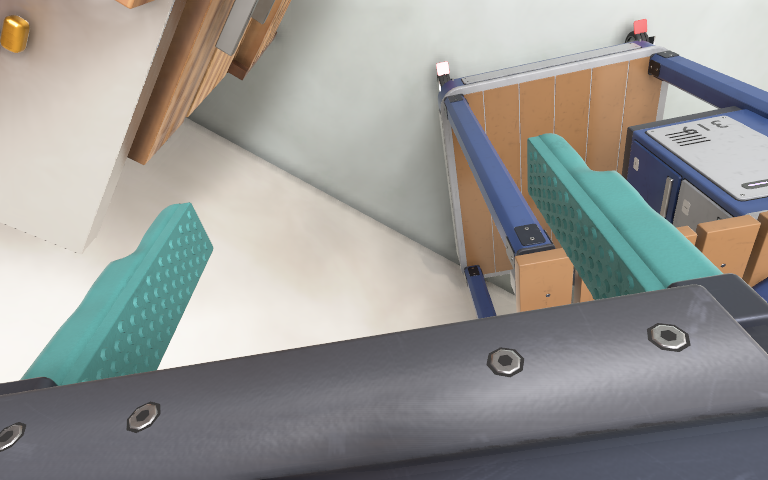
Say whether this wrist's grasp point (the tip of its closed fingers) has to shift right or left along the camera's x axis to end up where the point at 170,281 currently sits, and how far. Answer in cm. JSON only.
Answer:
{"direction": "left", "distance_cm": 5.4}

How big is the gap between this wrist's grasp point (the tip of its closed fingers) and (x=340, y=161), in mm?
1231

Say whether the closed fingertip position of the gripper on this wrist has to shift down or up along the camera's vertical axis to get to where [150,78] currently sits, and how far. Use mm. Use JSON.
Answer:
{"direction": "up", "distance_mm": 138}

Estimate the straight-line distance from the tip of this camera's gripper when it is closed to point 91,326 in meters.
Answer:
0.084

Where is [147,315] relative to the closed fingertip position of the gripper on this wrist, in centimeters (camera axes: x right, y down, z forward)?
(-5.3, 3.4, -3.6)

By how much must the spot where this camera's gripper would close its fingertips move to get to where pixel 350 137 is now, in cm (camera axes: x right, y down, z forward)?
(-9.0, -28.4, 116.3)

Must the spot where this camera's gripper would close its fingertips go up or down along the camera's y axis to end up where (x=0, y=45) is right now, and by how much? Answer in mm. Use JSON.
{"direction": "up", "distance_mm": 154}

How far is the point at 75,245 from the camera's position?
0.514m

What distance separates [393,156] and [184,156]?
57.6 centimetres

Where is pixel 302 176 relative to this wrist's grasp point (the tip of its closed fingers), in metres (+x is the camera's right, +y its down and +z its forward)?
(-0.242, -0.180, 1.228)

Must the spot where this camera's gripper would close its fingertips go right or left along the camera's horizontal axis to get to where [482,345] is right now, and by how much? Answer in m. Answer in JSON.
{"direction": "right", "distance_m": 0.021}

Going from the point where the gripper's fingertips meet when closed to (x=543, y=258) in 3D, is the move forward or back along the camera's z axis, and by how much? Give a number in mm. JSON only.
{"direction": "forward", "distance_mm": 383}

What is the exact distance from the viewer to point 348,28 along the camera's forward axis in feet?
3.765

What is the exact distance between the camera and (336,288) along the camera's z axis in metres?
1.096

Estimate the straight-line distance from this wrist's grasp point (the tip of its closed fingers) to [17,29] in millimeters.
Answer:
400

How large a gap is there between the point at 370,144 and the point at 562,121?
1.729 feet

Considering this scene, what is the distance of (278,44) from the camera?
3.813 feet

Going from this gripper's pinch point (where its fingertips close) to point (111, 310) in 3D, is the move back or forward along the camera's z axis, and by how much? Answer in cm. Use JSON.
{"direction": "back", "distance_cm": 4.4}

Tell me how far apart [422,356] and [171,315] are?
91 millimetres

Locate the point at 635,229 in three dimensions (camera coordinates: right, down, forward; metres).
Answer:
(0.053, -0.002, 0.094)
